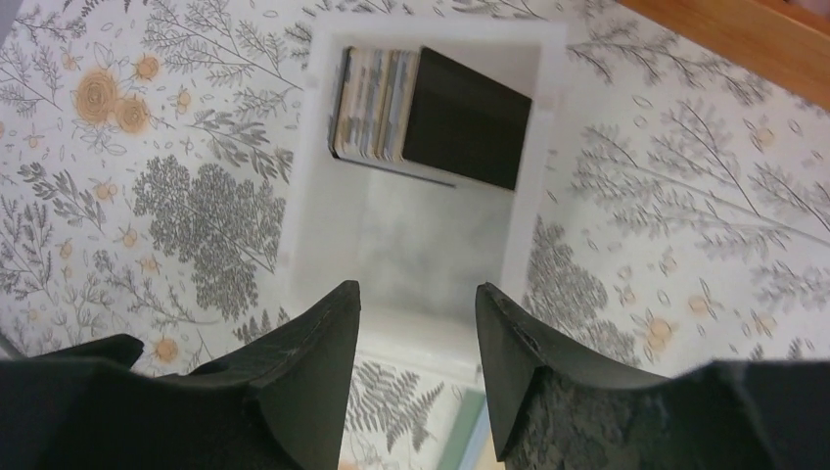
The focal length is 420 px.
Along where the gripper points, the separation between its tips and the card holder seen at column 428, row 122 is 9cm.
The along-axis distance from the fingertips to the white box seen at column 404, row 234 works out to 10cm.
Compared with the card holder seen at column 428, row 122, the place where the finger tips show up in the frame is lower.
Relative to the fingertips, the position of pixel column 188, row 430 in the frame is lower.
